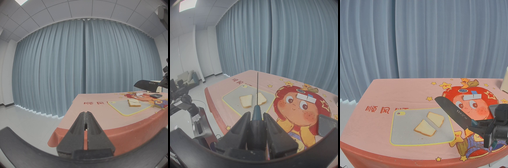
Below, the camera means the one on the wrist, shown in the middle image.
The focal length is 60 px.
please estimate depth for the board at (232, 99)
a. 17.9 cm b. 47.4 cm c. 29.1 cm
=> c
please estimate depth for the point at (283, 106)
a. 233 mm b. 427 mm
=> a
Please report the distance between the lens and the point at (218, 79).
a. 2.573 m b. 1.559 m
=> a
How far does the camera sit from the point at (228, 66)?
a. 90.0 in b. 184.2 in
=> a
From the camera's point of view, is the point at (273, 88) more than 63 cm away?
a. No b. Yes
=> a
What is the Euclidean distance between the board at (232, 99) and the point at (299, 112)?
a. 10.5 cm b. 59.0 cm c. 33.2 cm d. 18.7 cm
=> c
